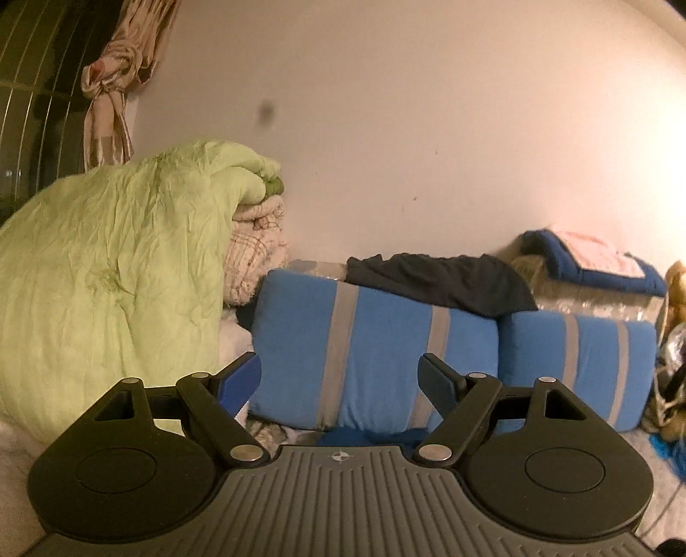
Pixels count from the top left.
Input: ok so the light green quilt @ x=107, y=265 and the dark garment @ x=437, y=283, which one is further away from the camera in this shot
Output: The dark garment.
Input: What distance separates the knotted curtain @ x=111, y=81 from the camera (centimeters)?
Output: 68.0 cm.
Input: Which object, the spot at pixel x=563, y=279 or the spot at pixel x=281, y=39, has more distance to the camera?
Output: The spot at pixel x=281, y=39.
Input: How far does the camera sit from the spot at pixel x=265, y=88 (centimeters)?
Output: 88.7 cm.
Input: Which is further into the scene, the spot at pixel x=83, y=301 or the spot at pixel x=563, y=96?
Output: The spot at pixel x=563, y=96.
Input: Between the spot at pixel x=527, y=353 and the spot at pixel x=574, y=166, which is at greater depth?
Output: The spot at pixel x=574, y=166.
